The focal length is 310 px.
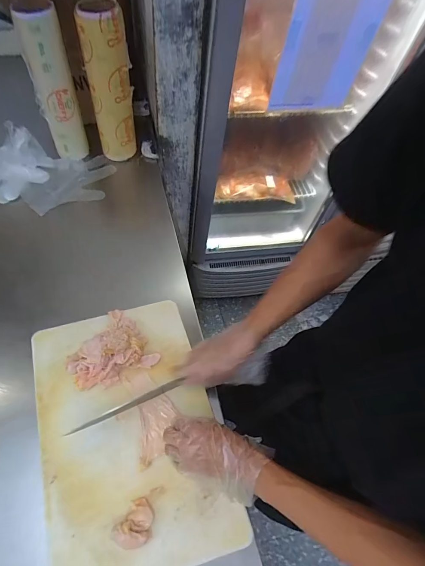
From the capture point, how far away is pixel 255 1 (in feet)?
2.724

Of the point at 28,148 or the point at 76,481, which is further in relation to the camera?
the point at 28,148

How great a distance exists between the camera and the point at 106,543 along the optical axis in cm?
38.7

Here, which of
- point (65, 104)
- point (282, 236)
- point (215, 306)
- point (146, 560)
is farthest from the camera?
point (215, 306)

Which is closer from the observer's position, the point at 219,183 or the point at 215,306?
the point at 219,183

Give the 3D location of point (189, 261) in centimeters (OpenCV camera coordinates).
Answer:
(-11.8, -7.5, 138.8)

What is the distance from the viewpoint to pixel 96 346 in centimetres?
53.4

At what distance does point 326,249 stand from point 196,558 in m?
0.476

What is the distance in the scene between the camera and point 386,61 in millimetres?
985

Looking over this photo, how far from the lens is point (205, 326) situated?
5.123 feet

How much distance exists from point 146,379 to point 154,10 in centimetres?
78.6

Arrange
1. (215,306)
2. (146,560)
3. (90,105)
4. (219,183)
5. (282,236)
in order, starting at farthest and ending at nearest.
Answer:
1. (215,306)
2. (282,236)
3. (219,183)
4. (90,105)
5. (146,560)

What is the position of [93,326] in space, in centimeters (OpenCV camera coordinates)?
(-24.7, 9.5, 59.4)

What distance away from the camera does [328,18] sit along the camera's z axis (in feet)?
2.489

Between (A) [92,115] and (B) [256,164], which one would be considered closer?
(A) [92,115]

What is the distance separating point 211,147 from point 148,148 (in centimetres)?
25.9

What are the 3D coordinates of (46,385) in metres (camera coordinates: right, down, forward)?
(-0.302, 0.190, 0.503)

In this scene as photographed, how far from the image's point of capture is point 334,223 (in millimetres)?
439

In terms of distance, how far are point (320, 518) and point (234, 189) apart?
3.518ft

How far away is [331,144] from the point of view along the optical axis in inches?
46.29

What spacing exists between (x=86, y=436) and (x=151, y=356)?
7.06 inches

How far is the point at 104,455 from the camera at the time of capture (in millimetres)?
460

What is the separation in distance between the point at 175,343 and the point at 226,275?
2.963 ft
